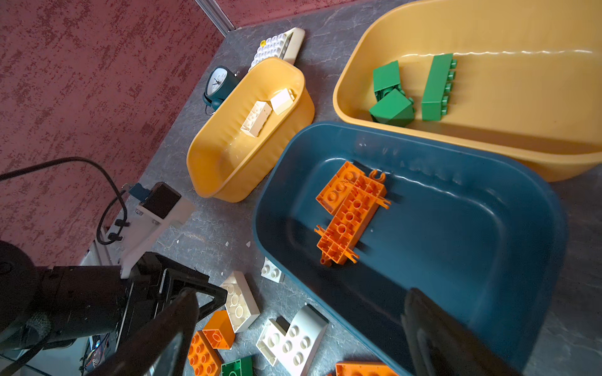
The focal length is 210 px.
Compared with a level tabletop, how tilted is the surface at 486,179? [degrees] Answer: around 82°
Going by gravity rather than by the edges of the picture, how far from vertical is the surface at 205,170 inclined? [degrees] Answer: around 15°
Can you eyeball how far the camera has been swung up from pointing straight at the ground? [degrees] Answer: around 37°
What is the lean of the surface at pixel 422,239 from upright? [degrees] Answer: around 88°
